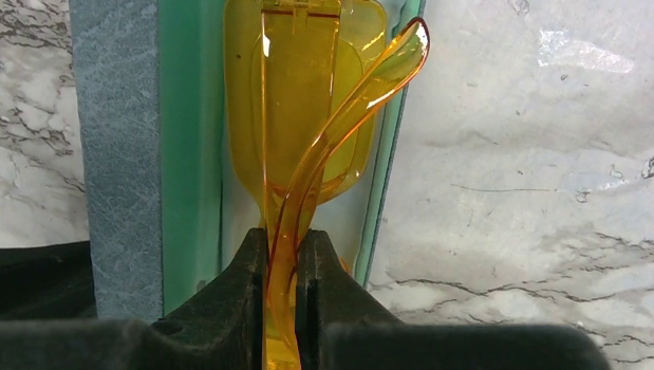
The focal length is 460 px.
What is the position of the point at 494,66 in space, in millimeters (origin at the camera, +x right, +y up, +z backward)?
(57, 41, -157)

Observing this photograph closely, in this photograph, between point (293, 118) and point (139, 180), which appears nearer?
point (139, 180)

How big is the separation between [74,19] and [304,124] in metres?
0.058

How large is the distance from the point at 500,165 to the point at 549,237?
1.44 inches

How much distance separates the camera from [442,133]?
168 mm

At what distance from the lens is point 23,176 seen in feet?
0.642

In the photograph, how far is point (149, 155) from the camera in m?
0.093

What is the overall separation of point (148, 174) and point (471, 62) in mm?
114

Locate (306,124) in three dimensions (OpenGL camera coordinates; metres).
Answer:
(-0.005, 0.016, -0.121)

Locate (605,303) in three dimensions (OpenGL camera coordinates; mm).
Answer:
(113, -48, -188)

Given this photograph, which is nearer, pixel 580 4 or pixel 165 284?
pixel 165 284

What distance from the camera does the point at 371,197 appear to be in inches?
7.12

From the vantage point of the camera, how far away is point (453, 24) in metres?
0.153

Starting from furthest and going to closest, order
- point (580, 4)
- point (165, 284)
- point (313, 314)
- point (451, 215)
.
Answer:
point (451, 215) → point (580, 4) → point (165, 284) → point (313, 314)

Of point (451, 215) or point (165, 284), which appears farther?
point (451, 215)

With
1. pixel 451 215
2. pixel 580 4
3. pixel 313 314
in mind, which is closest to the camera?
pixel 313 314

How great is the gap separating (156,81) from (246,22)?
3.9 cm

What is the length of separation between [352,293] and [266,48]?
0.215 feet

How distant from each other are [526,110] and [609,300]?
8.9 centimetres

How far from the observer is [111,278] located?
0.105 meters

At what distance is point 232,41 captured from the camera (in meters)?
0.122

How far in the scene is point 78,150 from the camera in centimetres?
18.8

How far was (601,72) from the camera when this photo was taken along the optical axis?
0.506ft
